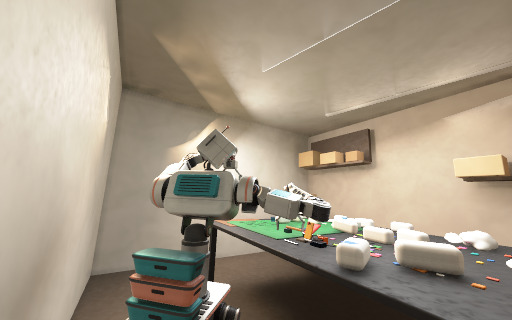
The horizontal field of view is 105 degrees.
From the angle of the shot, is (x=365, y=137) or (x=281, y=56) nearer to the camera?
(x=281, y=56)

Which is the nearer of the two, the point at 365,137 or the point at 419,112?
the point at 419,112

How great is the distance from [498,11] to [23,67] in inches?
113.37

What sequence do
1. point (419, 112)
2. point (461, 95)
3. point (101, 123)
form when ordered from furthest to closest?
point (419, 112)
point (461, 95)
point (101, 123)

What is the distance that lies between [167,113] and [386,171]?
3770 millimetres

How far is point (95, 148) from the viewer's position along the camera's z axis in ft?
5.47

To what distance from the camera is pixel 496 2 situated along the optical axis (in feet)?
4.88

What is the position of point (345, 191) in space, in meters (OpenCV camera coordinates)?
(1.771, 0.623, 3.929)

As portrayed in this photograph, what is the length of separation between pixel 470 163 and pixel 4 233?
3589 mm

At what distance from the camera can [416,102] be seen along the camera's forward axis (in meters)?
3.04

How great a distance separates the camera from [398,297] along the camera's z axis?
0.73 m

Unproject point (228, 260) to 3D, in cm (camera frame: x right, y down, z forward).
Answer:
(-45.6, 166.7, 329.5)

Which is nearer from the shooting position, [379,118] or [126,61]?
[126,61]

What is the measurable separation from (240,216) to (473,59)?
12.177 ft

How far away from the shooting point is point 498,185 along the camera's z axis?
230.5 cm

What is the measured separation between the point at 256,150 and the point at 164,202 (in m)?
3.07

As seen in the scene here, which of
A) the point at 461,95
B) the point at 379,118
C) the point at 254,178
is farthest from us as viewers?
the point at 379,118

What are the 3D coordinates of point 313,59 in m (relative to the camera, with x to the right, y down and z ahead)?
(0.632, -1.105, 2.184)

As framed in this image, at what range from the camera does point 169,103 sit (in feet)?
10.80

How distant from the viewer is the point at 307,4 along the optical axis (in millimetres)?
1562

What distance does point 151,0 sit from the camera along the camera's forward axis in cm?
158.0

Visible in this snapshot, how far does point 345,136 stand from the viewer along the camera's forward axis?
3.95 meters

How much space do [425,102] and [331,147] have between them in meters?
1.65
